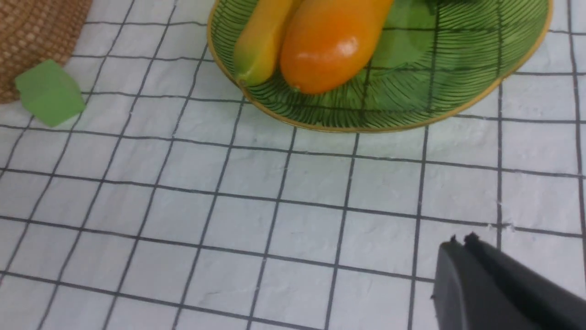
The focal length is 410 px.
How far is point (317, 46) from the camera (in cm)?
28.6
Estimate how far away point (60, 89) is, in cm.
33.6
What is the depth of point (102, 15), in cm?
41.1
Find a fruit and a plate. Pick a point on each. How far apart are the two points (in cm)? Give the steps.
Fruit: at (334, 30), depth ~ 28.5 cm
Plate: at (456, 44), depth ~ 32.1 cm
Difference across the image ~ 9.6 cm
Depth difference = 32.1 - 28.5 = 3.6 cm
Total distance = sqrt(difference across the image**2 + depth difference**2) = sqrt(9.6**2 + 3.6**2) = 10.3 cm
